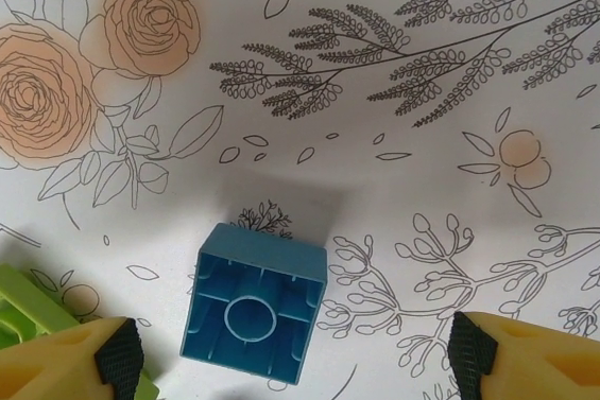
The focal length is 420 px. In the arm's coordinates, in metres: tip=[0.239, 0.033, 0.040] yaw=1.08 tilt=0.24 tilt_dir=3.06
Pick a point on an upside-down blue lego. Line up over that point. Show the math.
Upside-down blue lego: pixel (255, 303)
Where the gripper would land: (299, 301)
Offset right in the image ≈ -0.012 m
Offset up in the image ≈ -0.003 m
Image right, in the arm's axes = (cos(yaw), sin(yaw)) = (cos(1.08), sin(1.08)) = (0.471, 0.882)
Image up, in the arm's axes = (-sin(yaw), cos(yaw)) = (-0.882, 0.471)
Move = offset right · image right + offset up · image up = -0.012 · (0.471, 0.882) + (-0.003) · (-0.882, 0.471) = (-0.003, -0.012) m
Target = tip + move = (0.239, 0.033) + (-0.003, -0.012) = (0.236, 0.021) m
Distance to move = √((-0.003)² + (-0.012)²) = 0.012 m
Lined up already (within 0.02 m)? 0.012 < 0.02, so yes
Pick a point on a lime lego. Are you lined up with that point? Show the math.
Lime lego: pixel (1, 314)
Where the gripper would land: (299, 301)
Offset right in the image ≈ -0.092 m
Offset up in the image ≈ -0.012 m
Image right, in the arm's axes = (cos(yaw), sin(yaw)) = (cos(1.08), sin(1.08)) = (0.471, 0.882)
Image up, in the arm's axes = (-sin(yaw), cos(yaw)) = (-0.882, 0.471)
Move = offset right · image right + offset up · image up = -0.092 · (0.471, 0.882) + (-0.012) · (-0.882, 0.471) = (-0.033, -0.087) m
Target = tip + move = (0.239, 0.033) + (-0.033, -0.087) = (0.206, -0.054) m
Distance to move = √((-0.033)² + (-0.087)²) = 0.093 m
Lined up (within 0.02 m)? 0.093 ≥ 0.02, so no
